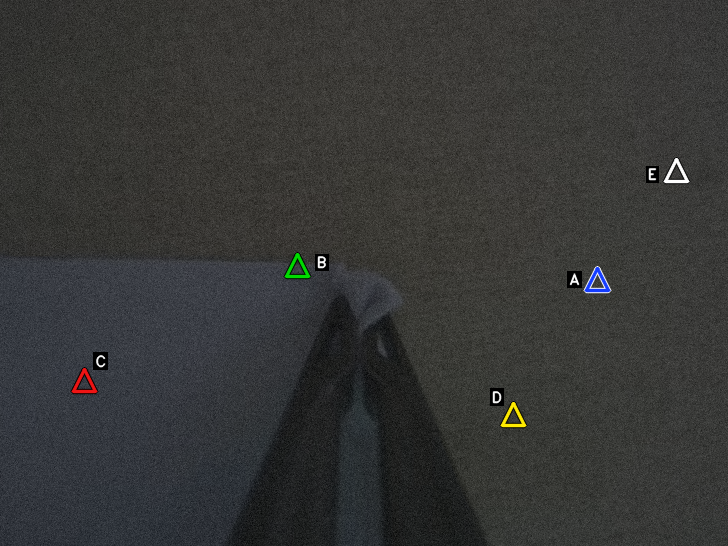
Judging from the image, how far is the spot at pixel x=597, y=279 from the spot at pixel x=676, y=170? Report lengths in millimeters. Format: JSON {"result_mm": 49}
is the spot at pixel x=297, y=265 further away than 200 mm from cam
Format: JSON {"result": false}
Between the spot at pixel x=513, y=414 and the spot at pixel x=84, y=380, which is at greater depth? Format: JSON {"result": "spot at pixel x=513, y=414"}
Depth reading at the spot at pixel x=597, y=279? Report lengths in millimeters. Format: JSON {"result_mm": 126}
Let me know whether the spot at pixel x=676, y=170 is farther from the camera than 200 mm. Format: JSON {"result": false}
